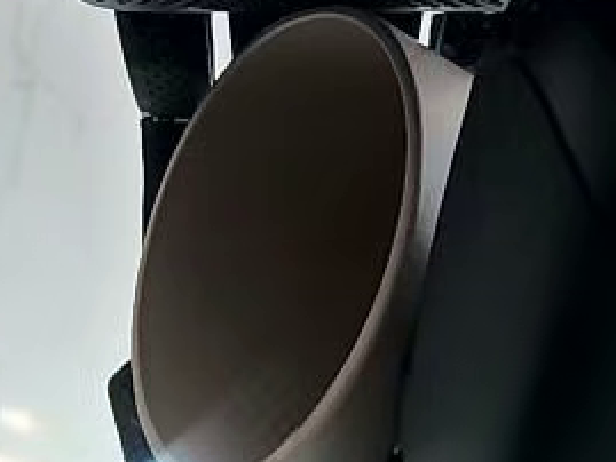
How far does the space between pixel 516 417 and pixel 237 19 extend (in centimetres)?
8.1

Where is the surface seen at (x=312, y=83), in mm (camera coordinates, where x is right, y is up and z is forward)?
(1, 26, 121)

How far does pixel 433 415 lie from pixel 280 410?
5.2 cm

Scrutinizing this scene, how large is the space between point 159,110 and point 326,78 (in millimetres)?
43

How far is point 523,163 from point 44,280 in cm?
84.0

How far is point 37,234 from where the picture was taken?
2.718ft

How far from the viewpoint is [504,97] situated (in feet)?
0.205

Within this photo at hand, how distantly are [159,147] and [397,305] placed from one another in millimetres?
81

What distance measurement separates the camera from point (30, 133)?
82.3 cm

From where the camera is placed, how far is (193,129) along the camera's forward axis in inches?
5.03

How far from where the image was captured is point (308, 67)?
0.388ft

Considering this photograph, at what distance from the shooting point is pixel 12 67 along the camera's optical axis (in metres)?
0.806

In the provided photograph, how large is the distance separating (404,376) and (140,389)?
5.6 cm

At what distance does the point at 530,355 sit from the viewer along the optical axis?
6.4 cm

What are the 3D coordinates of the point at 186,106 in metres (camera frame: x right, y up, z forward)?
(-0.025, 0.026, 0.143)

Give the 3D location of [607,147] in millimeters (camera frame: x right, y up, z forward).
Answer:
(23, 6, 52)

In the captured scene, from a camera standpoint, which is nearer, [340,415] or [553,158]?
[553,158]

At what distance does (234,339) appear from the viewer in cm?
13.2

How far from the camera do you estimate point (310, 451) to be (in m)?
0.093

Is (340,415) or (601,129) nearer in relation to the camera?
(601,129)
